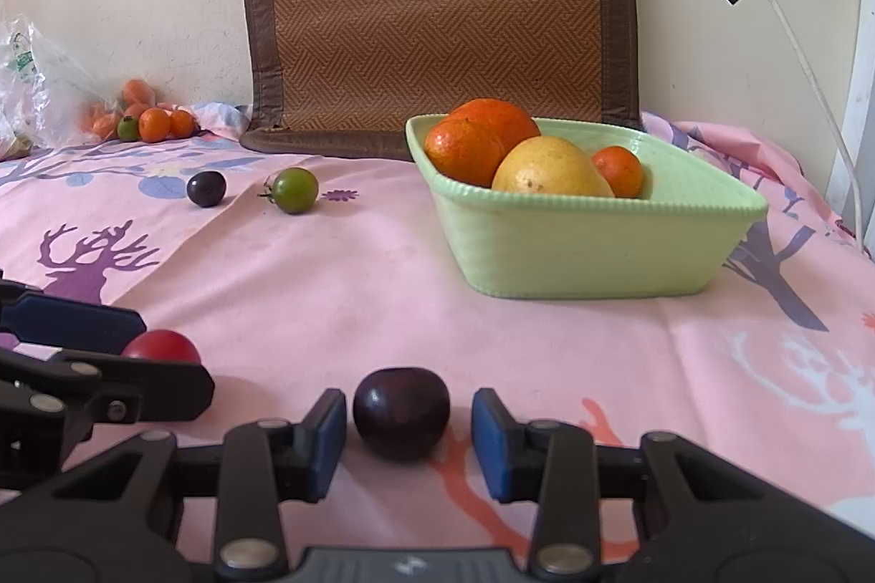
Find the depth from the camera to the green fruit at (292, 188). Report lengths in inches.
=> approximately 12.3 in
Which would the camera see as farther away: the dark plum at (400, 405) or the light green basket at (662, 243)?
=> the light green basket
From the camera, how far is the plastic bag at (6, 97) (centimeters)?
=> approximately 47.3 cm
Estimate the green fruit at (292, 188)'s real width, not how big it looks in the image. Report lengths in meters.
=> approximately 0.029 m
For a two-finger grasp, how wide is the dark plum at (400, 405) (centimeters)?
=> approximately 2.8 cm
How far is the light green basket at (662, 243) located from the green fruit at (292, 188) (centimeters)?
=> approximately 20.8 cm
